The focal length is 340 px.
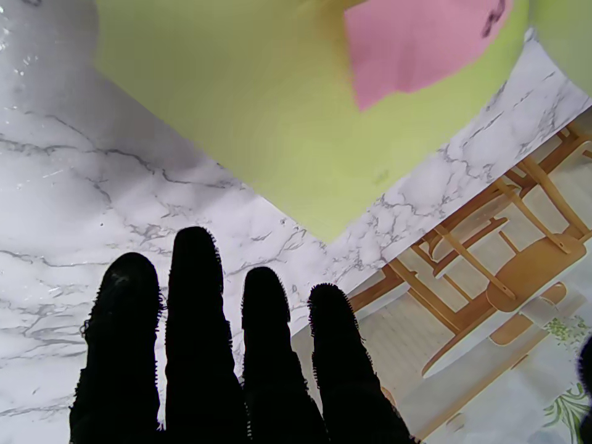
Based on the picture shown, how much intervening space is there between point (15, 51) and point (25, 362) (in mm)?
197

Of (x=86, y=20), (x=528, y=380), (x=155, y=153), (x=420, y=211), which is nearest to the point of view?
(x=86, y=20)

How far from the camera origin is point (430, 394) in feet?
1.547

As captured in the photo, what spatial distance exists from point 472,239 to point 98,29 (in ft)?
1.922

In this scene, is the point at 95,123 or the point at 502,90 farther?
the point at 502,90

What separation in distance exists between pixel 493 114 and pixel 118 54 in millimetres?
335

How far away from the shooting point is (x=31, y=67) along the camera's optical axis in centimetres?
11.9

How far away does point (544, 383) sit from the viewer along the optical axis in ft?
1.490

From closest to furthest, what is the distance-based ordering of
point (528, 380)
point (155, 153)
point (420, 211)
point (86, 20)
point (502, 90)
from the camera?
point (86, 20), point (155, 153), point (502, 90), point (420, 211), point (528, 380)

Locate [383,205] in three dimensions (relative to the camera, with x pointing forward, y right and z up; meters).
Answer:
(0.338, 0.087, 0.016)

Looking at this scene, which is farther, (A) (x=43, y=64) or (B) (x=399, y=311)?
(B) (x=399, y=311)

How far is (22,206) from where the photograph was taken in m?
0.149

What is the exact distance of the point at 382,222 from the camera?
14.26 inches

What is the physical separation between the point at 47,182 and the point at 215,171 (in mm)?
82

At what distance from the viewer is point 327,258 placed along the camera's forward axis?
34.8cm

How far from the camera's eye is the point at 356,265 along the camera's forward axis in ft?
1.316

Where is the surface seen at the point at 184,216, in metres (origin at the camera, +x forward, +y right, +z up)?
(0.205, -0.068, 0.004)

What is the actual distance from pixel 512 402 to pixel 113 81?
56.3cm

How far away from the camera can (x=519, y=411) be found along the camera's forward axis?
442mm

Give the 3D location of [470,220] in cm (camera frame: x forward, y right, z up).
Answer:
(57.5, 29.2, 0.2)

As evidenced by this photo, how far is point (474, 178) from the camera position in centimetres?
42.0

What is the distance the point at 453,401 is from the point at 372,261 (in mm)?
234

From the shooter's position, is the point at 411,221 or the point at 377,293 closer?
the point at 411,221
